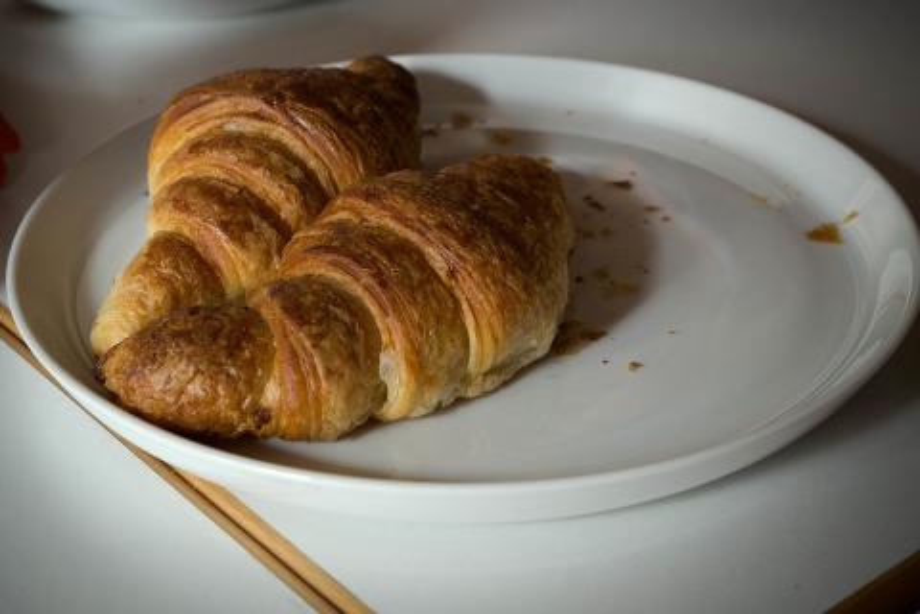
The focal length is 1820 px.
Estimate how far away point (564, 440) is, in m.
0.484
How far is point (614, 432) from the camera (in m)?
0.486
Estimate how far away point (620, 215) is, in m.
0.593
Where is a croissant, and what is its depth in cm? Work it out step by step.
Location: (368, 311)
Endpoints: (135, 411), (568, 227)
Size in pixels = sqrt((568 - 135)**2 + (411 - 227)**2) = 470 px
Actual size ~ 12.5 cm
Distance from the camera = focal length * actual size / size in pixels = 1820 * 12.5 / 470 = 48.4 cm
